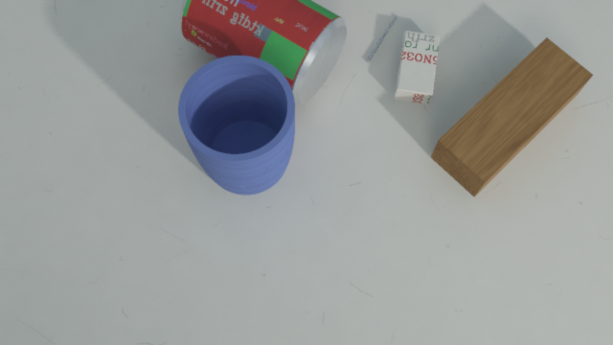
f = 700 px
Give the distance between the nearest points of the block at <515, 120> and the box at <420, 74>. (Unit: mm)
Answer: 31 millimetres
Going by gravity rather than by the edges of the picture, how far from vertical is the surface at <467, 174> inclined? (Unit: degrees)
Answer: 0°
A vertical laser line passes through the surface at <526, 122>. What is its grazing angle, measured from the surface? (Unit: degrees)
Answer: 90°
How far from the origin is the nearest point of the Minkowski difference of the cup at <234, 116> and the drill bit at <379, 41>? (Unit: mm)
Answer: 91 millimetres
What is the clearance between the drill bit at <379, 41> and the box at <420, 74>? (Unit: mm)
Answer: 14 millimetres
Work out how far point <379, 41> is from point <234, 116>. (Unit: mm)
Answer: 136 millimetres
